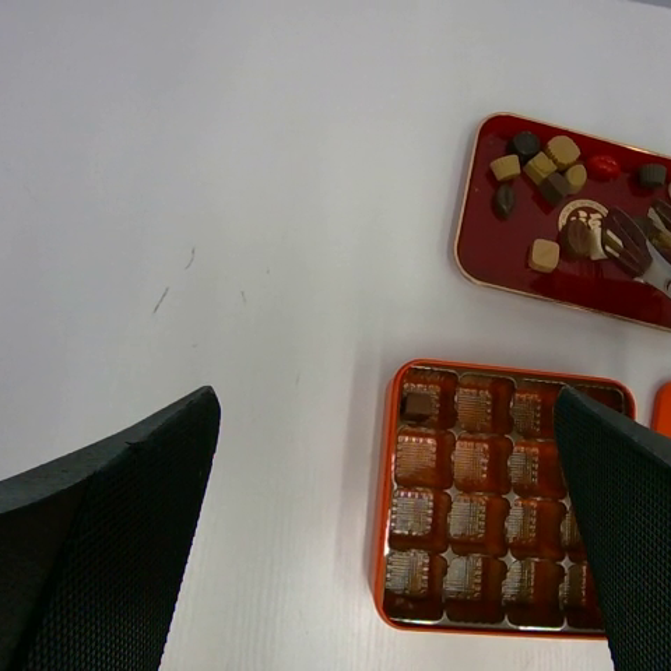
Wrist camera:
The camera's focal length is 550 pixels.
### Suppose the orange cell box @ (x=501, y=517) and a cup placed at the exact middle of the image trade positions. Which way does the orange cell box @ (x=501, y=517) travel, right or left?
left

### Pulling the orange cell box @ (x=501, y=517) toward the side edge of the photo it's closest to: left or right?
right

